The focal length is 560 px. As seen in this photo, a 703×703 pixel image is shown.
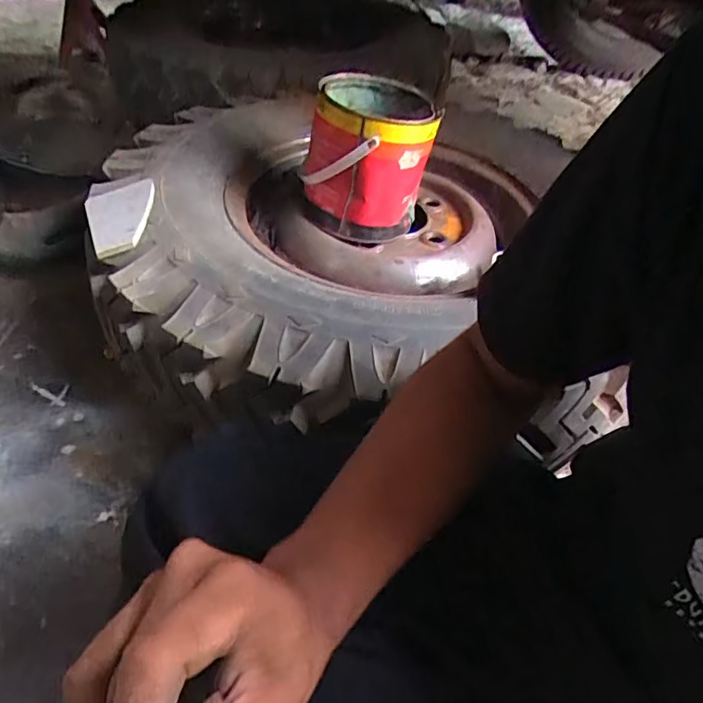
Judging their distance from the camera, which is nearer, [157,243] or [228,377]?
[228,377]

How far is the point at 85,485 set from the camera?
62.6 centimetres

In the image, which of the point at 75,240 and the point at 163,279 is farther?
the point at 75,240

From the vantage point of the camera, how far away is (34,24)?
1.41m

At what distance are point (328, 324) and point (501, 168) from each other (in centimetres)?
49.9

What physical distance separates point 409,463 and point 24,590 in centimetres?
43.4

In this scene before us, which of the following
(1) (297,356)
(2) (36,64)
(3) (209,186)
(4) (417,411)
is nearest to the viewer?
(4) (417,411)

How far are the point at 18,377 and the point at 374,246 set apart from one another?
19.52 inches

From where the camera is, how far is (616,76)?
1679 mm

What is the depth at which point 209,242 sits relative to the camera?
60.5 centimetres

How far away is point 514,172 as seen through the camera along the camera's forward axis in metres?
0.89

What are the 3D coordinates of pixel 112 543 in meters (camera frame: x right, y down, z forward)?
(-0.254, 0.204, 0.598)

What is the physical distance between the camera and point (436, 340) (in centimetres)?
53.7

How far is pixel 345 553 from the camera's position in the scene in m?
0.30

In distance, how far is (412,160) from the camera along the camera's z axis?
0.65m

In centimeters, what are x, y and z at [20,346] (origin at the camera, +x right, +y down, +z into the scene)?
(-47.4, -0.7, 80.7)

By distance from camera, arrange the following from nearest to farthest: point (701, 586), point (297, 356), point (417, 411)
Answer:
point (701, 586) < point (417, 411) < point (297, 356)

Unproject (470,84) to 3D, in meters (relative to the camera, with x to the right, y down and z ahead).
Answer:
(0.329, -0.739, 1.561)

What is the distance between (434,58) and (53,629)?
106.8cm

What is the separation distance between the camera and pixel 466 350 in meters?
0.43

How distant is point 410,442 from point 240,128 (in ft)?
2.09

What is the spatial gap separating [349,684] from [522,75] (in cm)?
178.2
